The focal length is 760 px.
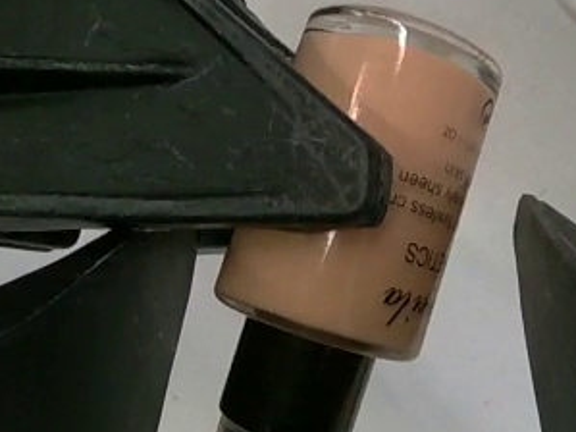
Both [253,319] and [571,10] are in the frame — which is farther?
[571,10]

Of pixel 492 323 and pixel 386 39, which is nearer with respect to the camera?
pixel 386 39

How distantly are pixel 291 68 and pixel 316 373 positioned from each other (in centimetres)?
4.7

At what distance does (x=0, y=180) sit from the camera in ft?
0.414

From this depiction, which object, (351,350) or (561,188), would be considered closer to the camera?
(351,350)

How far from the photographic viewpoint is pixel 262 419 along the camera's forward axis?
0.120m

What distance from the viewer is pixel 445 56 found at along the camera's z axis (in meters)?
0.115

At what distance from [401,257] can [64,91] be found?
0.197 feet

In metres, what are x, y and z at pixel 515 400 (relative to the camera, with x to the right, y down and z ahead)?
(0.088, 0.071, 0.292)

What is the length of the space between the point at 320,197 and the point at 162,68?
3.3cm

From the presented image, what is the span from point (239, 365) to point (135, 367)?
0.016 metres

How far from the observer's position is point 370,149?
10.7 cm

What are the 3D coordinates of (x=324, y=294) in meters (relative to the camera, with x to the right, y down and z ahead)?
(0.006, 0.011, 0.113)

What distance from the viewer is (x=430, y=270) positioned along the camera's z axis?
11.9 centimetres

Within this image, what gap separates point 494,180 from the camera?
31.8 cm

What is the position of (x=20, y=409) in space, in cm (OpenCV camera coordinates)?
(-2.8, 2.0, 8.7)

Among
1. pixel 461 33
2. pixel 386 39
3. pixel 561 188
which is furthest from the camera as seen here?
pixel 461 33

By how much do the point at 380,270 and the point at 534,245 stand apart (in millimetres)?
35

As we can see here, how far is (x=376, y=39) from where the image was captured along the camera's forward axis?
115mm

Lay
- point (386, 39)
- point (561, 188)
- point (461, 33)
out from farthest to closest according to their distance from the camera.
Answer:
point (461, 33), point (561, 188), point (386, 39)

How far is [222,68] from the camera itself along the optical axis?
116 mm

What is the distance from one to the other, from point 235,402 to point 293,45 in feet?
1.000

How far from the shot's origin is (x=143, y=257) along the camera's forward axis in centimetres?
12.6
